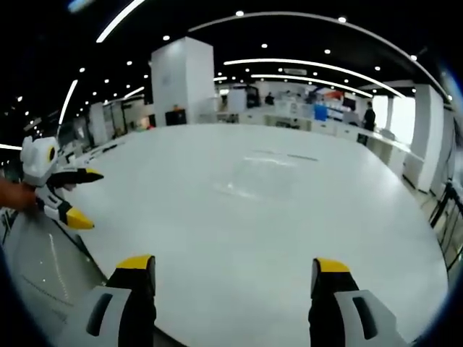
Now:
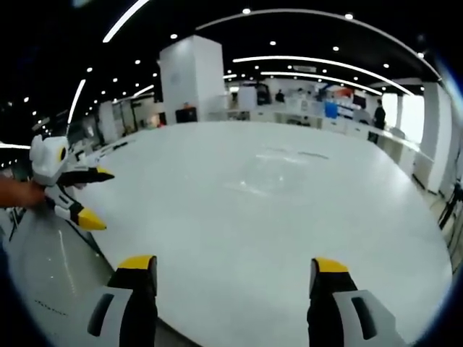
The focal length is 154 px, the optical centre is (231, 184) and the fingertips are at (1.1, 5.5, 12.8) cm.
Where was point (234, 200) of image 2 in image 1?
[224, 203]
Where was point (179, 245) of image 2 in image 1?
[171, 246]
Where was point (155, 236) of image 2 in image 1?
[146, 237]
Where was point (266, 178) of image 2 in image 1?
[256, 181]
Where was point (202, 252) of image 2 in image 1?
[193, 253]
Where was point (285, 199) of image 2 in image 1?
[275, 201]
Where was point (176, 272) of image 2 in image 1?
[170, 273]
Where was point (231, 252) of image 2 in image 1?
[222, 254]
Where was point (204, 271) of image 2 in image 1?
[197, 272]
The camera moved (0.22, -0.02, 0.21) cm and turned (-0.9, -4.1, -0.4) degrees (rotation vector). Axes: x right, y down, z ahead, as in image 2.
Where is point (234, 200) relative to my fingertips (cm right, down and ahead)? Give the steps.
Match in image 1: (224, 203)
Lens distortion: small
Corrected for the turn = (224, 203) rotated by (0.9, 4.1, 0.4) degrees = (235, 201)
Shift in x = 235 - 234 = 1 px, too small to triangulate
Depth by eye ≈ 29.9 cm
Right of the camera ≈ 0.6 cm
Down from the camera ≈ 3.3 cm
Offset = (right, down, depth) - fingertips = (0.6, 3.3, 29.9) - (1.1, 5.5, 12.8) = (-0.5, -2.2, 17.1) cm
If I closed now, would that point be between the fingertips? no
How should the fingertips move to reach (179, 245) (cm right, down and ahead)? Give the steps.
Match in image 1: (171, 246)
Lens distortion: too large to triangulate
Depth by eye ≈ 20.9 cm
Right of the camera ≈ -7.8 cm
Down from the camera ≈ 9.3 cm
Offset = (right, down, depth) - fingertips = (-7.8, 9.3, 20.9) - (1.1, 5.5, 12.8) = (-8.9, 3.8, 8.1) cm
If I closed now, would that point be between the fingertips? no
